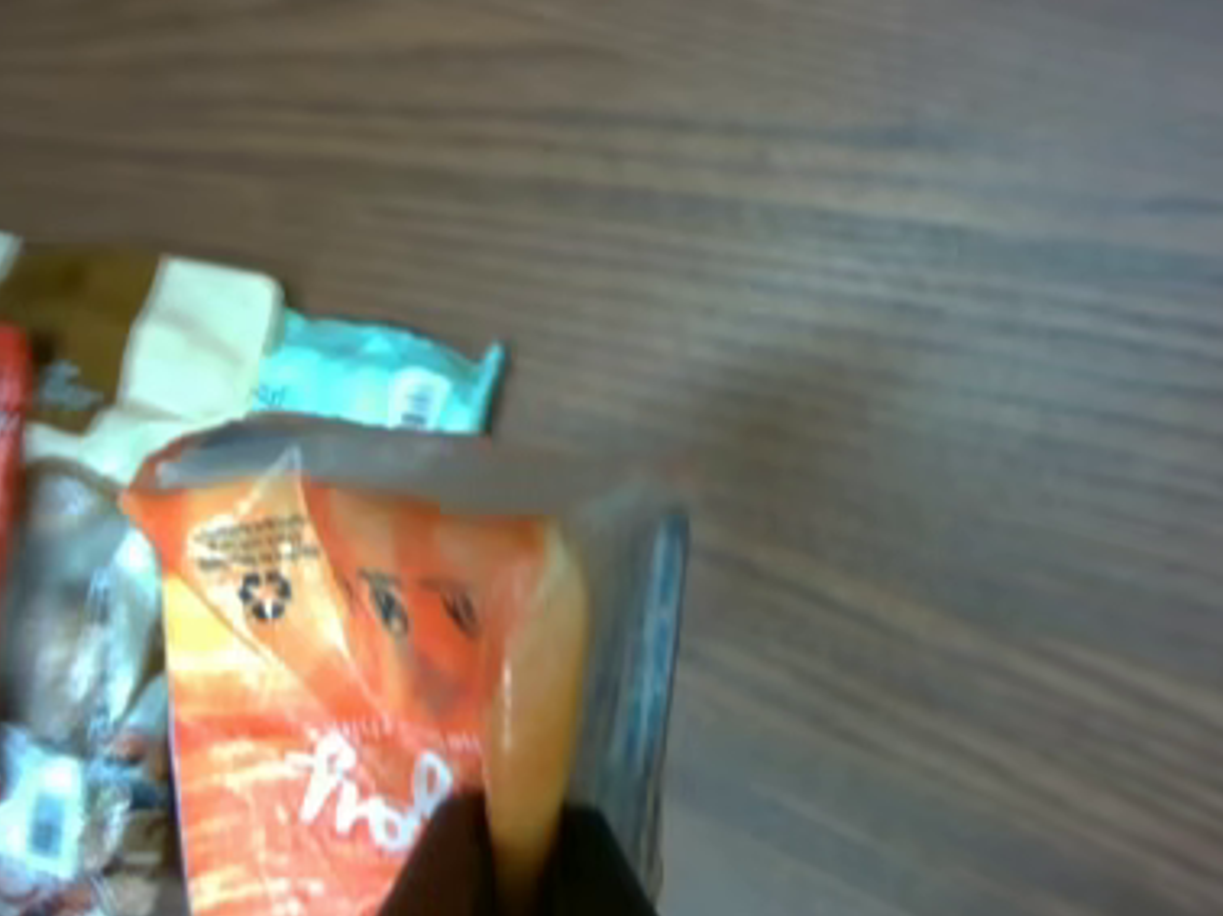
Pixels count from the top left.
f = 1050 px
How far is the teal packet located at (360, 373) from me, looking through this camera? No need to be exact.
31 cm
